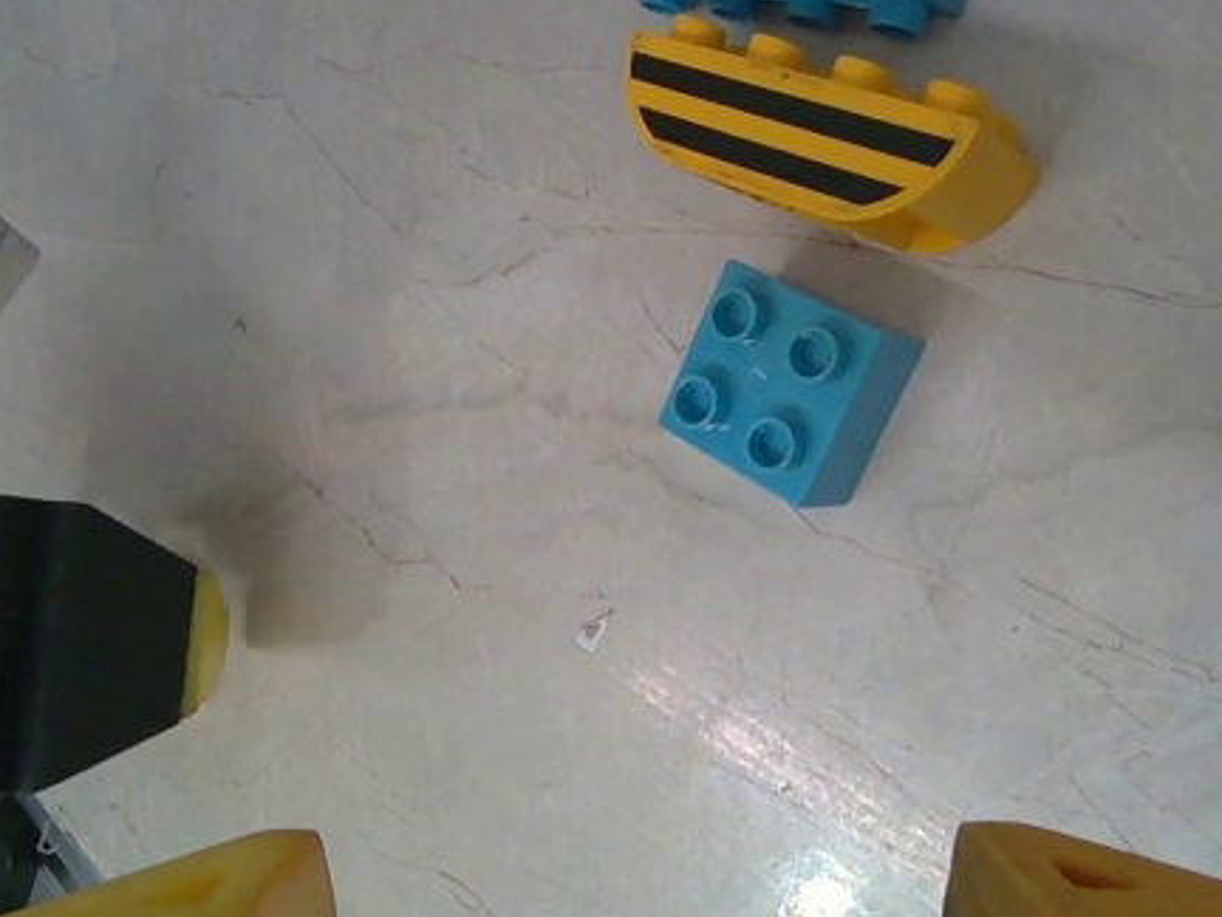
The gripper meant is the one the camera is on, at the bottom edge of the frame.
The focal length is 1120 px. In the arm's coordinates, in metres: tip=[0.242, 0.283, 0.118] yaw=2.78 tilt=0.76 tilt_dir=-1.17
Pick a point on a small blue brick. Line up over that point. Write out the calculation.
Small blue brick: pixel (784, 394)
Spot straight below the gripper: (994, 715)
Gap right in the picture ~ -0.026 m
Gap up in the picture ~ 0.053 m
Picture right, in the arm's axes = (cos(yaw), sin(yaw)) = (cos(2.78), sin(2.78)) = (-0.935, 0.354)
Picture up, in the arm's axes = (-sin(yaw), cos(yaw)) = (-0.354, -0.935)
Move = gap right * picture right + gap up * picture up = -0.026 * (-0.935, 0.354) + 0.053 * (-0.354, -0.935) = (0.006, -0.059) m
New position = tip + move = (0.242, 0.283) + (0.006, -0.059) = (0.248, 0.224) m
Length of the move = sqrt(0.006**2 + (-0.059)**2) = 0.059 m
Already lined up (within 0.02 m)? 0.059 >= 0.02, so no
